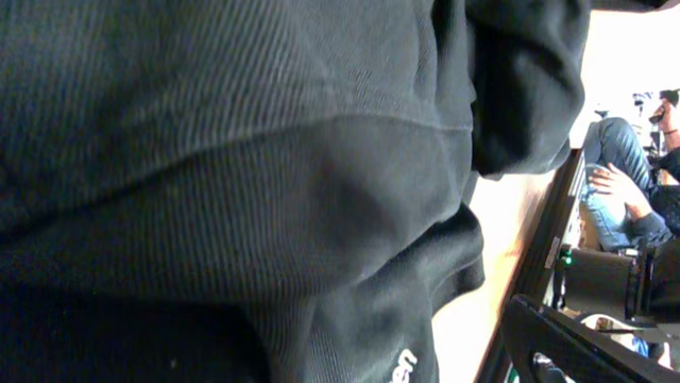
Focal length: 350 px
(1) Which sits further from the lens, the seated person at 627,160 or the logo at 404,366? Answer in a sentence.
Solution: In terms of distance to the camera, between the logo at 404,366 and the seated person at 627,160 the larger belongs to the seated person.
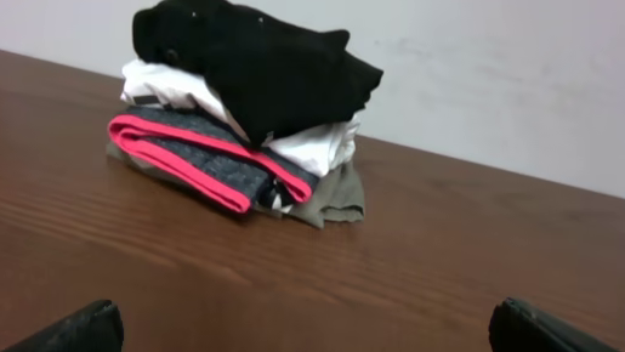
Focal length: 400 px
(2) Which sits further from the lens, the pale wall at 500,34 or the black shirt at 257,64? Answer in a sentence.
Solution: In terms of distance to the camera, between the black shirt at 257,64 and the pale wall at 500,34 the larger belongs to the pale wall.
